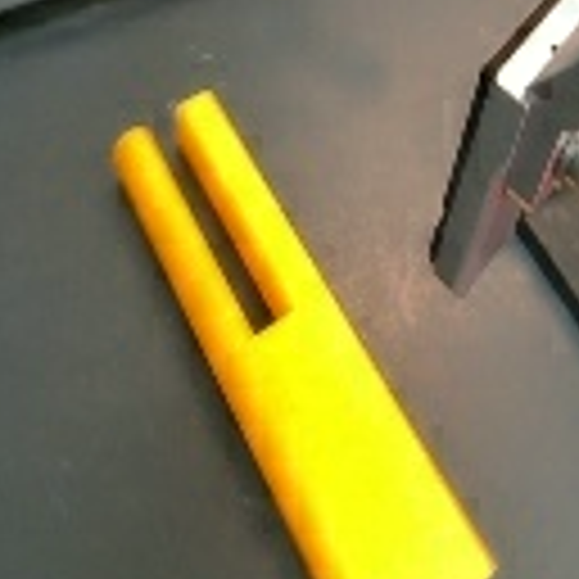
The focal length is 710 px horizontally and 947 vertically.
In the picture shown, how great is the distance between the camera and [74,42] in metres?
0.277

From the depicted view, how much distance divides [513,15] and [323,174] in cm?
11.2

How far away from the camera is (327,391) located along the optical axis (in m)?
0.204

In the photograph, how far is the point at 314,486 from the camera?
0.628 ft

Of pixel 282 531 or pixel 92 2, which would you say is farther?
pixel 92 2

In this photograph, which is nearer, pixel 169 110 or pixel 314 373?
pixel 314 373

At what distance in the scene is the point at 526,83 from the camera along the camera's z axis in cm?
10.1

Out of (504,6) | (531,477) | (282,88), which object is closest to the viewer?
(531,477)

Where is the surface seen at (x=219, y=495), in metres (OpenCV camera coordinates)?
(-0.020, 0.043, 0.204)

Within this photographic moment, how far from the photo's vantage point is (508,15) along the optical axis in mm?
304

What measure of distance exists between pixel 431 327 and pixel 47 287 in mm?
125

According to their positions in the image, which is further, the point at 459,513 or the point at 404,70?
the point at 404,70

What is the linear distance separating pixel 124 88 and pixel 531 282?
0.518ft

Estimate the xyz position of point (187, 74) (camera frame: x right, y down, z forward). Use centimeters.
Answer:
(-4.0, -6.4, 27.4)

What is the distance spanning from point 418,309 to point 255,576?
0.276 feet

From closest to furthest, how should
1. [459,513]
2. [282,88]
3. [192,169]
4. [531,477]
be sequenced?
[459,513], [531,477], [192,169], [282,88]

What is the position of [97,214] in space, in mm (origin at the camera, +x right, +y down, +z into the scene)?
(-67, -19, 242)

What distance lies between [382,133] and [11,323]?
0.466ft

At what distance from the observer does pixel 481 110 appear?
0.108 m

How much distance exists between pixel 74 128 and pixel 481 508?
0.170 m

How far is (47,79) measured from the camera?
268 mm

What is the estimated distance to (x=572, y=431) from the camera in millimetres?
222

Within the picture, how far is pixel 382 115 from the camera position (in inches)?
10.74
